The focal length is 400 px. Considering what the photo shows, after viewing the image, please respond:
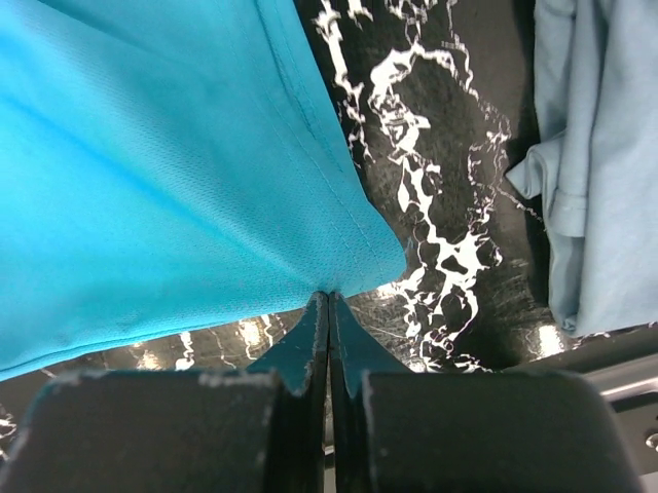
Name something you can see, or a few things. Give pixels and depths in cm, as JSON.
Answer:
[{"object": "teal cloth", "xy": [154, 154], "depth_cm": 19.6}]

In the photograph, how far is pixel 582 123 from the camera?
0.192 meters

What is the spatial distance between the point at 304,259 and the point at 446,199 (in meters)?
0.104

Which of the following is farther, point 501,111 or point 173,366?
point 173,366

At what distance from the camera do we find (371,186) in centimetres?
23.0

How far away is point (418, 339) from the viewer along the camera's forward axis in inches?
10.52

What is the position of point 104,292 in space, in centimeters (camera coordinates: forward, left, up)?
(22.0, 12.6, -2.3)

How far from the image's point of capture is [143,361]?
26.9 cm

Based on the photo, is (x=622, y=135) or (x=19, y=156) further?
(x=19, y=156)

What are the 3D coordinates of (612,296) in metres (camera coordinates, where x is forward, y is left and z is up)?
(0.227, -0.159, -0.026)

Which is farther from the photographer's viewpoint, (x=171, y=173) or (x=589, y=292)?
(x=589, y=292)

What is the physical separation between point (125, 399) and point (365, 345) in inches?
2.66

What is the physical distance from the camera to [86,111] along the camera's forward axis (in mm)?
196

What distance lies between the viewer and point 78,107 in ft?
0.644

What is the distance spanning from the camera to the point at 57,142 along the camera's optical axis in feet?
0.682

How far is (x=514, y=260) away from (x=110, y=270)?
0.775ft

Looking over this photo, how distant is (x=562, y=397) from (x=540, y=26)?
0.216 m

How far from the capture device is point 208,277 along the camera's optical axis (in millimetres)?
205
